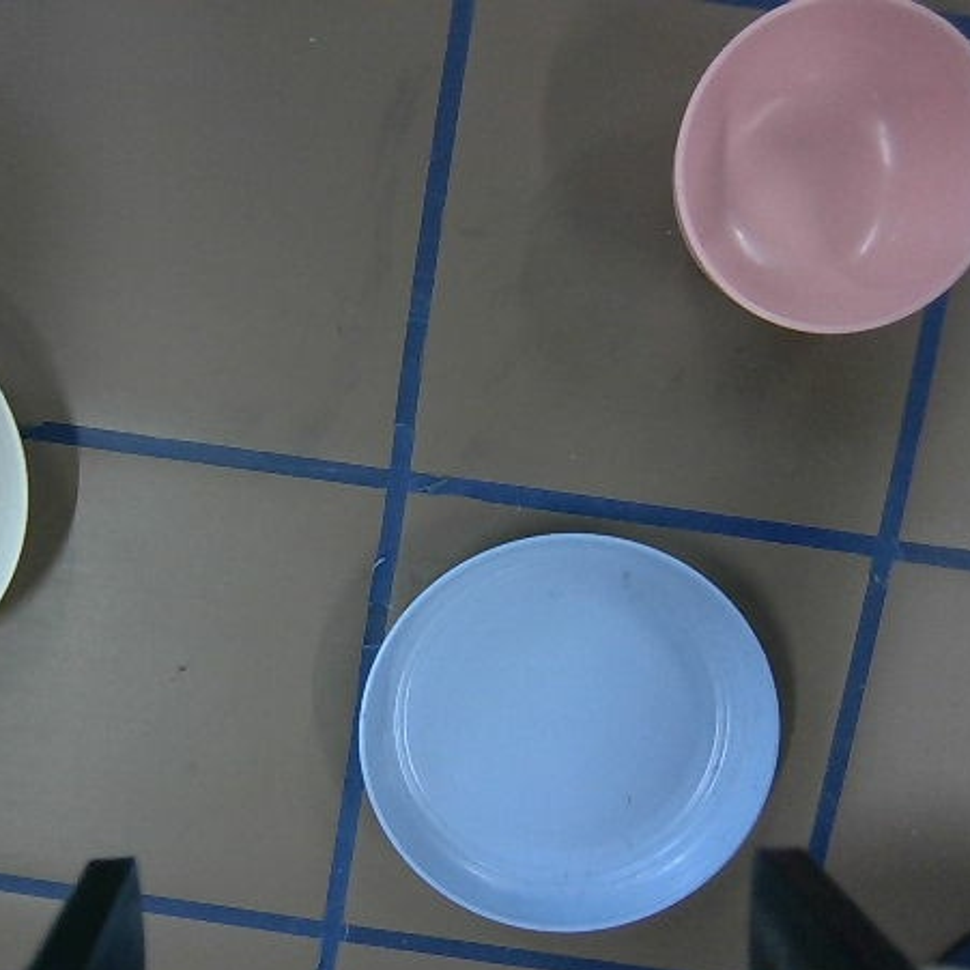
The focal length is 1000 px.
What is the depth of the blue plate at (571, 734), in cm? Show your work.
Actual size ≈ 20.2 cm
Edge pixels: (360, 733), (779, 733)
Size in the image = 779 - 360 = 419 px
Depth = focal length × actual size / size in the image = 1000 × 20.2 / 419 = 48.2 cm
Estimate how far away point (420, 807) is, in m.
0.505
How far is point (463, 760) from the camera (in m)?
0.505
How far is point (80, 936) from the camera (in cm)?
12.3
